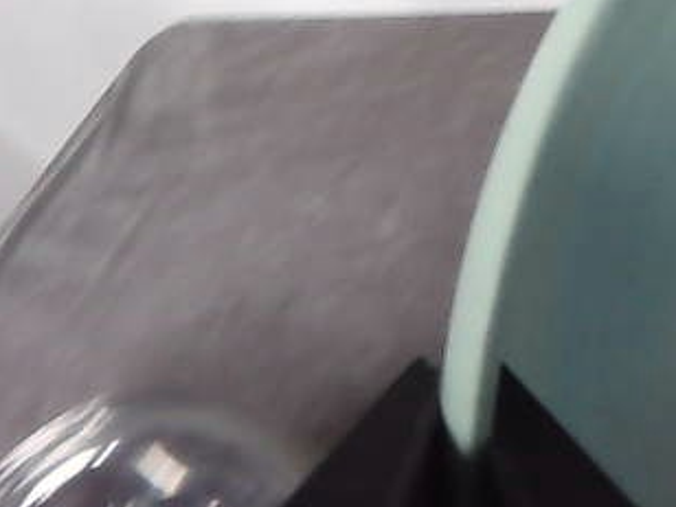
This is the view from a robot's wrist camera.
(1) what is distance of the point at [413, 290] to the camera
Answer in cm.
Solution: 63
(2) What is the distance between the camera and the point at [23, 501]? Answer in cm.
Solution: 48
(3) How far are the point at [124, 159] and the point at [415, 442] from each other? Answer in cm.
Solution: 84
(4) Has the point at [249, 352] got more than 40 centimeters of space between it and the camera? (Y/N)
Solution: Y
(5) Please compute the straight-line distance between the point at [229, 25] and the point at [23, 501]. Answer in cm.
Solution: 58
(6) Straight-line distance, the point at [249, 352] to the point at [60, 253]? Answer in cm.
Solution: 27
